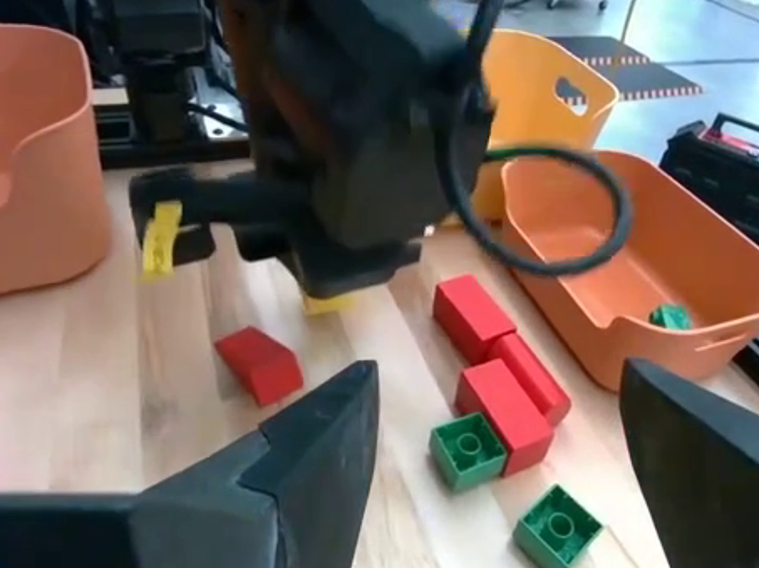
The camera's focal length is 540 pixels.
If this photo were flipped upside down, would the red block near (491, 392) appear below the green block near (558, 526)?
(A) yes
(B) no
A

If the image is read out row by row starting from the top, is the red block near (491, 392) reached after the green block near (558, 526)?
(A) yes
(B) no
B

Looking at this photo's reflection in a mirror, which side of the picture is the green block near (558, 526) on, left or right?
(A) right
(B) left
B

